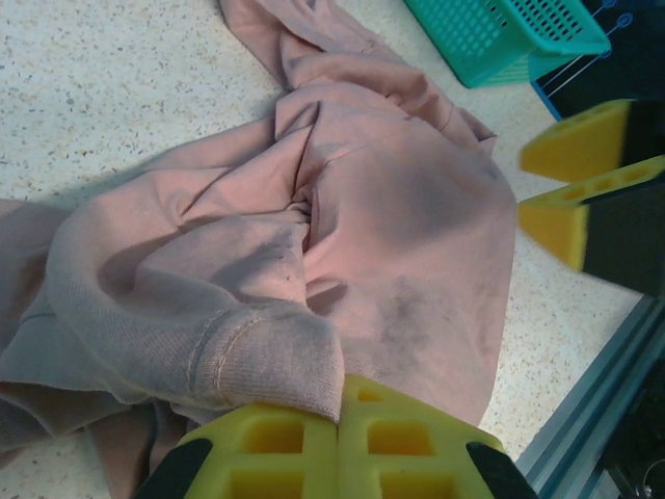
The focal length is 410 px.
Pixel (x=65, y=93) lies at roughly 25.2 cm from the camera.
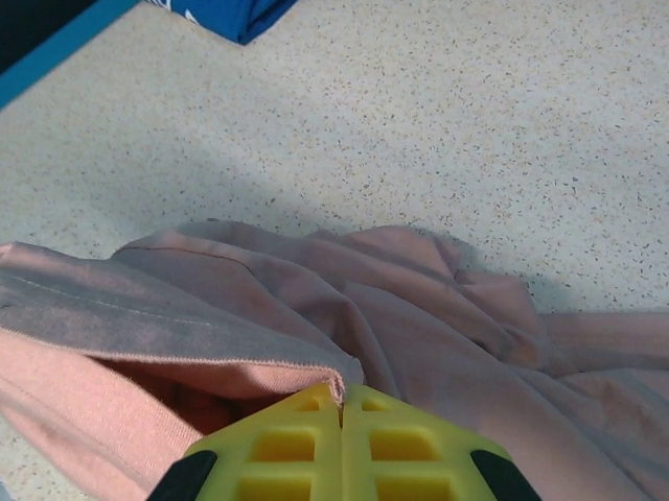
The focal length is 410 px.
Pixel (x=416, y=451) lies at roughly 7.1 cm from the camera.
